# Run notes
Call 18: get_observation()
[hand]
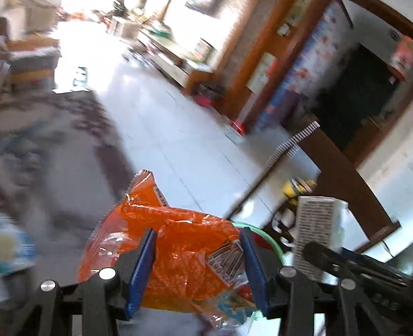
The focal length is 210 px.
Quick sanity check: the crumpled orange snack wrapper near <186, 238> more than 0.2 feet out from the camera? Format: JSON {"estimate": true}
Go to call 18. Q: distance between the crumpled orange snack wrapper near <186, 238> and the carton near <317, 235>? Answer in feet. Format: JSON {"estimate_ft": 0.4}
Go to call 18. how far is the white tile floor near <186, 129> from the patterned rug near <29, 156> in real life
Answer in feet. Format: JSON {"estimate_ft": 5.8}
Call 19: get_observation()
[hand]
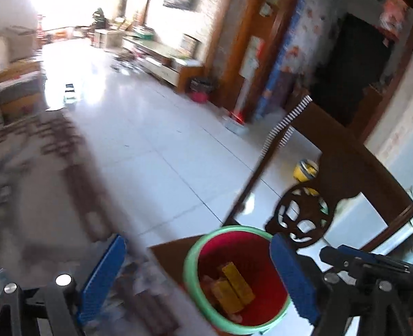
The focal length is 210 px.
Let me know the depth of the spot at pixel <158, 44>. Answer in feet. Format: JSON {"estimate_ft": 9.6}
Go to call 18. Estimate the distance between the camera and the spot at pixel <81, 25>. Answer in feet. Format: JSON {"estimate_ft": 12.3}
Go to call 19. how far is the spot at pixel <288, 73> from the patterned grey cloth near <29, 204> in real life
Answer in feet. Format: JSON {"estimate_ft": 9.1}
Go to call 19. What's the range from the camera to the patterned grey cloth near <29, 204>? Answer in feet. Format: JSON {"estimate_ft": 0.9}
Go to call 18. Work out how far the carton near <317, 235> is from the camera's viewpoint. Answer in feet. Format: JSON {"estimate_ft": 0.5}
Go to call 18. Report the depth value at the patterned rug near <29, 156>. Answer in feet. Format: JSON {"estimate_ft": 1.0}
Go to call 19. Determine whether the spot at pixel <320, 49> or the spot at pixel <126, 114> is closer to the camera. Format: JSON {"estimate": "spot at pixel <126, 114>"}
